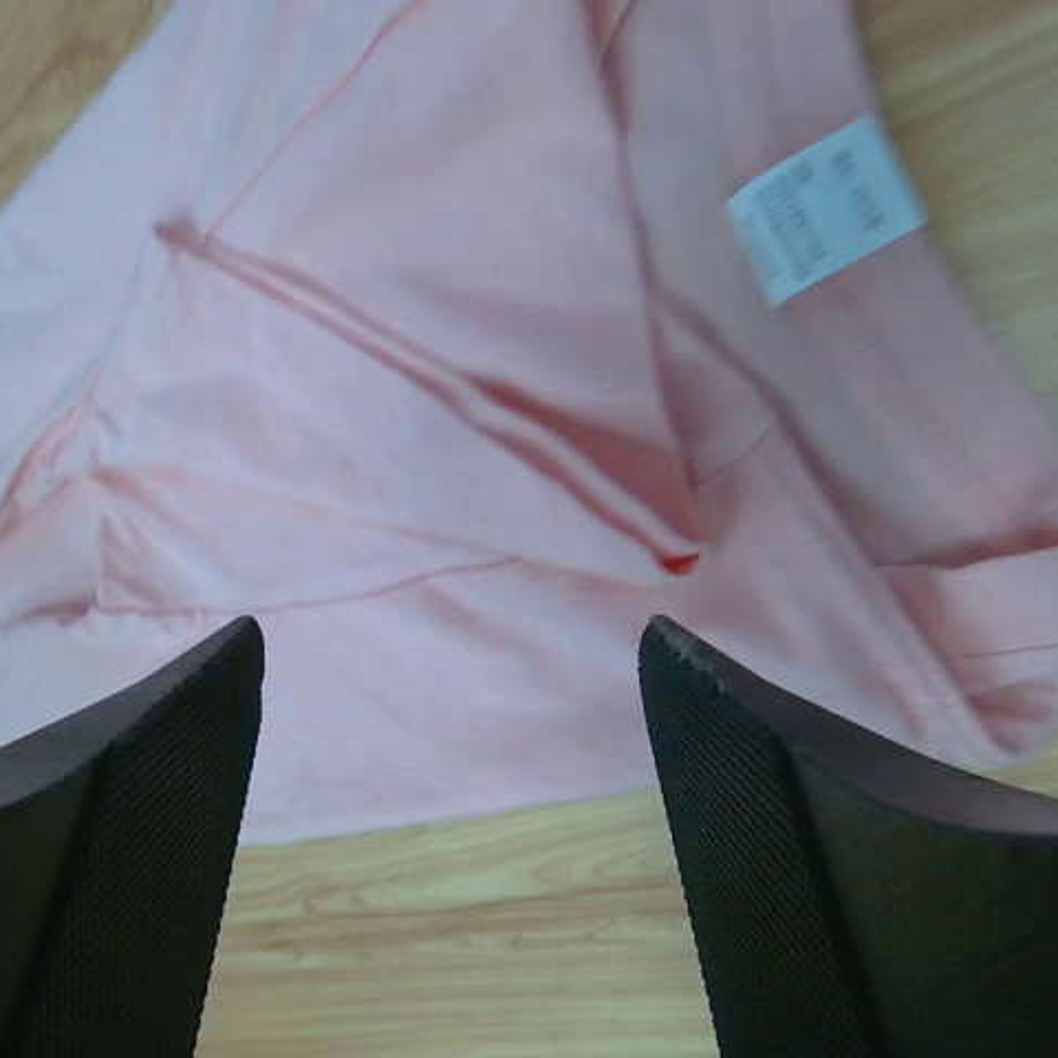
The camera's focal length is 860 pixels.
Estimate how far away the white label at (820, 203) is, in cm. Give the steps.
Real size: about 2.5 cm
Endpoints: (794, 154), (852, 262)
Apparent size = sqrt((852 - 794)^2 + (262 - 154)^2) = 123 px
Depth = focal length * real size / apparent size = 860 * 2.5 / 123 = 17.5 cm
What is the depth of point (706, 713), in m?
0.112
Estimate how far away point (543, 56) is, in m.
0.196
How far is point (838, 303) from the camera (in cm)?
18.4
